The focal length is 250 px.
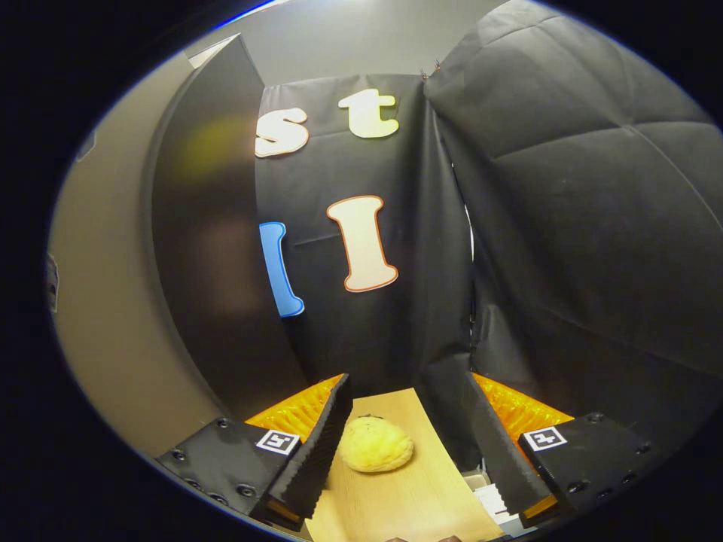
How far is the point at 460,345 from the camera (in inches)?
27.91

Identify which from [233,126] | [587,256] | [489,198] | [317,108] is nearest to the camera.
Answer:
[587,256]

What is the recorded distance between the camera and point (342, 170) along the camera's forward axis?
69.5cm

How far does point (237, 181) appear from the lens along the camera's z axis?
386 millimetres

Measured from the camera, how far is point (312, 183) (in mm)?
688

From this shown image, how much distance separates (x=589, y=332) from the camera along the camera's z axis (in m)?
0.26

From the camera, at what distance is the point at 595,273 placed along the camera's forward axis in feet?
0.78

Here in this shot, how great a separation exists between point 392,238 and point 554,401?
0.71 m

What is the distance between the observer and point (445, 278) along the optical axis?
2.296ft

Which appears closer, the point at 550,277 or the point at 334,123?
the point at 550,277

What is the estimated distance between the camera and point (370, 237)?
0.71m

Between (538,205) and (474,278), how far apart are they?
1.247 ft

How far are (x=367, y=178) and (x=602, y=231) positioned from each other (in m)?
0.64

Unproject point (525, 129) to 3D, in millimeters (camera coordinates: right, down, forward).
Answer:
(290, -314, 303)

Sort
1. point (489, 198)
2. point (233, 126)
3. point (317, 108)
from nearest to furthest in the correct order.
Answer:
point (233, 126), point (489, 198), point (317, 108)

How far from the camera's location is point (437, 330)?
2.408 ft

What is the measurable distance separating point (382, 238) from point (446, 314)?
0.34 meters

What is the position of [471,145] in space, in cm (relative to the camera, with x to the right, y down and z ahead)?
(26.6, -37.6, 50.2)

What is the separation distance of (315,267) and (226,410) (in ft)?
1.74

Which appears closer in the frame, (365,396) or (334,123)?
(334,123)

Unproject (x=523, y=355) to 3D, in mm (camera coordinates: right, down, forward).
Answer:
(441, 273, 526)

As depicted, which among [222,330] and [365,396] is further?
[365,396]

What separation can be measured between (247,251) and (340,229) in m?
0.34
